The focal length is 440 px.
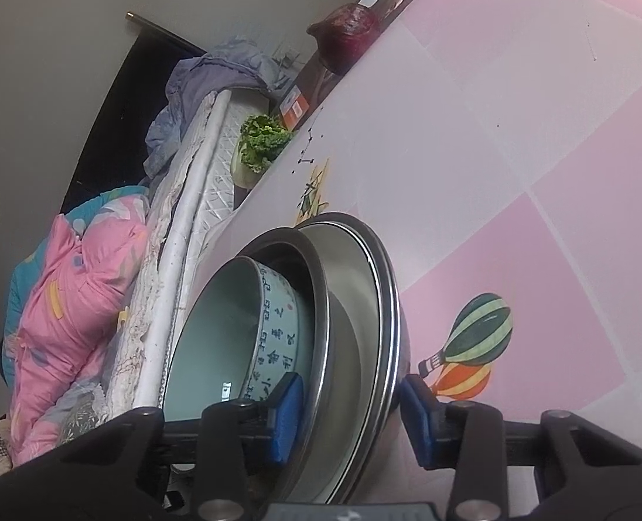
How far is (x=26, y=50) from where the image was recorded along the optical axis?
1.531m

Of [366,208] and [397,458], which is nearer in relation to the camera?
[397,458]

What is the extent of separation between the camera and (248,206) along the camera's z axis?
0.521m

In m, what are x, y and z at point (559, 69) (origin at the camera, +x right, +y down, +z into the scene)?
(0.119, -0.099, 0.183)

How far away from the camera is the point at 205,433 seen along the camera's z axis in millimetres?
82

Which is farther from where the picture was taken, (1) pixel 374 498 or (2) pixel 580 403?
(1) pixel 374 498

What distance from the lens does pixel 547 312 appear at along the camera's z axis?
0.474 feet

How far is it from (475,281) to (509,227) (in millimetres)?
28

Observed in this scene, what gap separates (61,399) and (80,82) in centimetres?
150.6

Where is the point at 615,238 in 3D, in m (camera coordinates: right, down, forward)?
(0.104, -0.009, 0.130)

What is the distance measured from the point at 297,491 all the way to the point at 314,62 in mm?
806

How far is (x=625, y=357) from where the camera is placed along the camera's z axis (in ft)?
0.365

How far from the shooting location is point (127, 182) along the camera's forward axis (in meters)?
1.954

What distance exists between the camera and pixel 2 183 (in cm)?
196.0

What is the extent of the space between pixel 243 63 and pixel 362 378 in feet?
4.992

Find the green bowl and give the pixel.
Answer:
(238,345)

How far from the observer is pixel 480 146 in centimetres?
21.4

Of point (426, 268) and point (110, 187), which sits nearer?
point (426, 268)
